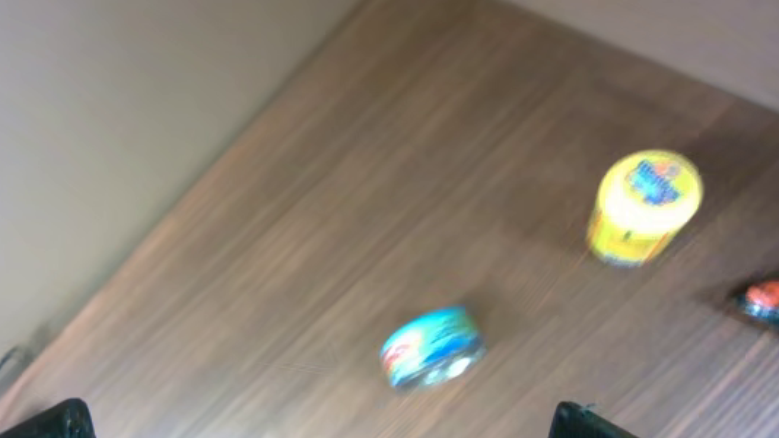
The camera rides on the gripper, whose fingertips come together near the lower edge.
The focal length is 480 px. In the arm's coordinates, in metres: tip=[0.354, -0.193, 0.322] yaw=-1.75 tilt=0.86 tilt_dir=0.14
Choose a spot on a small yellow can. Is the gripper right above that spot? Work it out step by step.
Small yellow can: pixel (648, 205)
Going straight down, the gripper lands at: (462, 435)
Offset right in the image ≈ 0.140 m
Offset up in the image ≈ 0.141 m
Image right, in the arm's axes = (cos(yaw), sin(yaw)) = (cos(-1.75), sin(-1.75)) = (-0.178, -0.984)
Image up, in the arm's axes = (-sin(yaw), cos(yaw)) = (0.984, -0.178)
Move = offset right × image right + offset up × image up = 0.140 × (-0.178, -0.984) + 0.141 × (0.984, -0.178) = (0.114, -0.163) m
New position = tip + move = (0.354, -0.193) + (0.114, -0.163) = (0.468, -0.356) m
Length of the move = √(0.114² + (-0.163)²) = 0.199 m
Lined up (within 0.02 m)? 0.199 ≥ 0.02, so no
